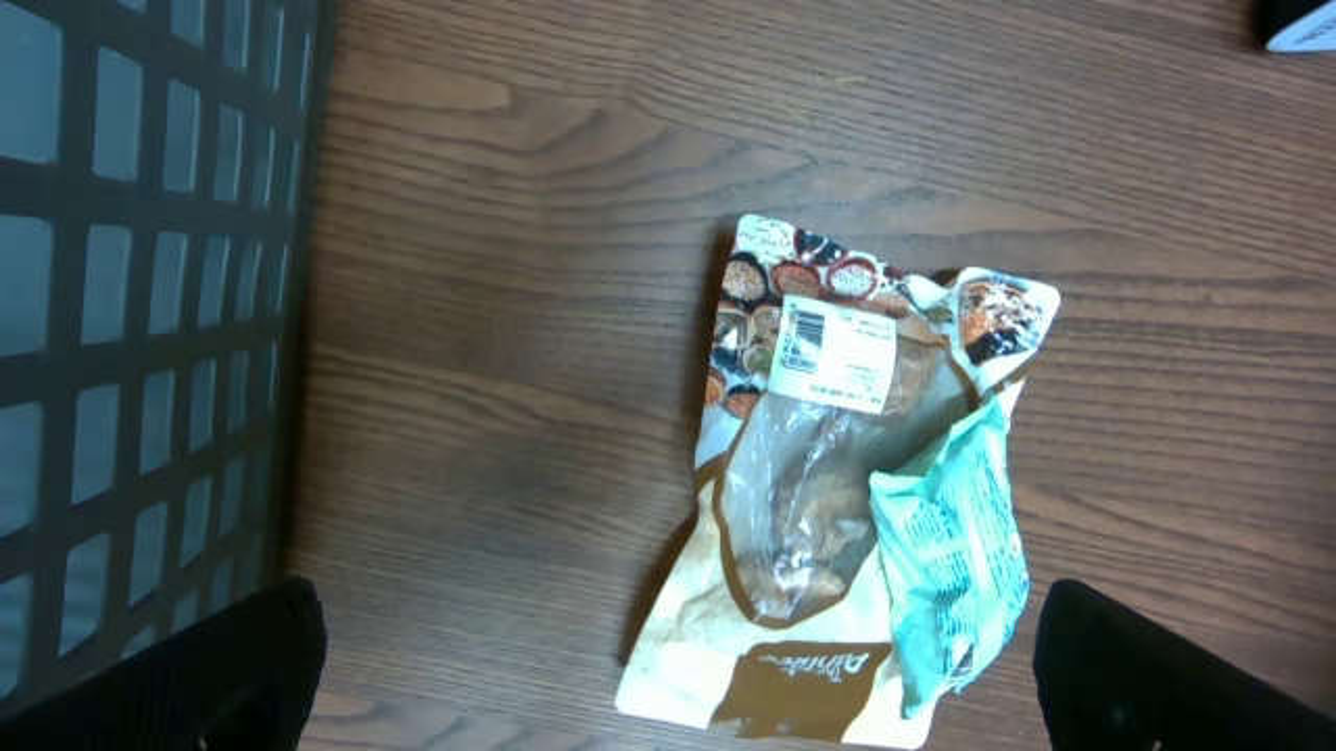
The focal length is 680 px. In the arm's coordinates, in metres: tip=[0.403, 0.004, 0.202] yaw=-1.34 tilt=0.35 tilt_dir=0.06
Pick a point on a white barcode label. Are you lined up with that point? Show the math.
White barcode label: pixel (831, 368)
Where the gripper would land: (641, 401)
Gap right in the picture ≈ 0.076 m
Gap up in the picture ≈ 0.018 m
Picture right, in the arm's axes = (cos(yaw), sin(yaw)) = (cos(-1.34), sin(-1.34)) = (0.229, -0.973)
Picture up, in the arm's axes = (-sin(yaw), cos(yaw)) = (0.973, 0.229)
Move = gap right · picture right + gap up · picture up = 0.076 · (0.229, -0.973) + 0.018 · (0.973, 0.229) = (0.035, -0.070) m
Goal = tip + move = (0.403, 0.004) + (0.035, -0.070) = (0.438, -0.066) m
Length of the move = √(0.035² + (-0.070)²) = 0.078 m
Lined up (within 0.02 m)? 0.078 ≥ 0.02, so no
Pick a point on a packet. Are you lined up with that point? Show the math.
Packet: pixel (842, 601)
Where the gripper would land: (641, 401)
Gap right in the picture ≈ 0.086 m
Gap up in the picture ≈ -0.084 m
Picture right, in the arm's axes = (cos(yaw), sin(yaw)) = (cos(-1.34), sin(-1.34)) = (0.229, -0.973)
Picture up, in the arm's axes = (-sin(yaw), cos(yaw)) = (0.973, 0.229)
Move = gap right · picture right + gap up · picture up = 0.086 · (0.229, -0.973) + (-0.084) · (0.973, 0.229) = (-0.062, -0.103) m
Goal = tip + move = (0.403, 0.004) + (-0.062, -0.103) = (0.341, -0.099) m
Length of the move = √((-0.062)² + (-0.103)²) = 0.120 m
Lined up (within 0.02 m)? 0.120 ≥ 0.02, so no
